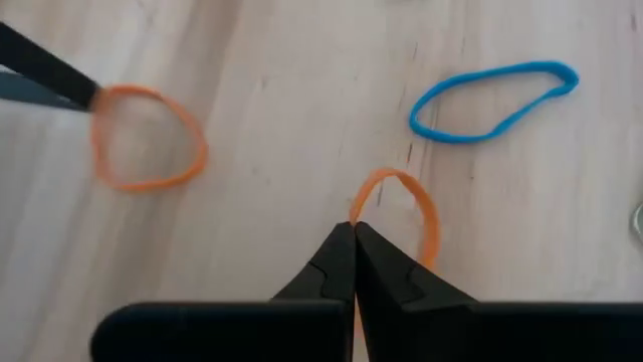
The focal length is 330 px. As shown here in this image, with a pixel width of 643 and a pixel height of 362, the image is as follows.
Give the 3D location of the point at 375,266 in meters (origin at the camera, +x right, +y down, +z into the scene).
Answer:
(0.012, 0.019, 0.075)

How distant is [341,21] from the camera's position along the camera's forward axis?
16.9 centimetres

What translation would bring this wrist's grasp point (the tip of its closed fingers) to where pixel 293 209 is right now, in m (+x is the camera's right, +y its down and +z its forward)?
(-0.024, -0.007, 0.041)

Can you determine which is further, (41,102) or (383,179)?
(41,102)

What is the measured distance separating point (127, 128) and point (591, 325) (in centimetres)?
19.1

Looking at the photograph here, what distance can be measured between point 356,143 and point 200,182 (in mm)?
77

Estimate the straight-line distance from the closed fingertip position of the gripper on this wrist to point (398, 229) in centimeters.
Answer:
4.2

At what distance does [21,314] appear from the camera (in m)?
0.151

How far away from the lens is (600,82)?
15.1 cm

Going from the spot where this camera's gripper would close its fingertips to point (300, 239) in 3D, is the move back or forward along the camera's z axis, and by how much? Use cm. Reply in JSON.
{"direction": "forward", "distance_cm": 3.8}

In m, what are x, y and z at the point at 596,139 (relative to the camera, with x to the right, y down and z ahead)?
(0.123, -0.020, 0.146)

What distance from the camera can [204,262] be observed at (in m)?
0.149

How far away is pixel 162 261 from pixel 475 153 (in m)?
0.154

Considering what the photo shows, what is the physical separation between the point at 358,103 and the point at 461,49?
58 mm

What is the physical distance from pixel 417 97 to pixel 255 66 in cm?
8.3

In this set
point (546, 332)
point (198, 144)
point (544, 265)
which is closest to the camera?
point (546, 332)

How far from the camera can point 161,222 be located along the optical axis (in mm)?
155

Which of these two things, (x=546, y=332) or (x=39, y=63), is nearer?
(x=546, y=332)

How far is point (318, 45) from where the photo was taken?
0.167 meters

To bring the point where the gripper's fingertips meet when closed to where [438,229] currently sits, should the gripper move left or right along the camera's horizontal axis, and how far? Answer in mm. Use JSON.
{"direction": "right", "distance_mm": 40}

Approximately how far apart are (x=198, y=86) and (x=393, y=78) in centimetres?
10.0

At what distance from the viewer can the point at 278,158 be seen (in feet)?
0.513

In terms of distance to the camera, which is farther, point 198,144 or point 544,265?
point 198,144

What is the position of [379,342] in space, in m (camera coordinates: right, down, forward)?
(0.013, 0.036, 0.074)

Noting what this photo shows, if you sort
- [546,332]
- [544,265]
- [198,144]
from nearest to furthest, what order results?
[546,332] < [544,265] < [198,144]

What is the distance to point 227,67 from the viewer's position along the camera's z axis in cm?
16.9

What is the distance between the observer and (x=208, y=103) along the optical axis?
166 millimetres
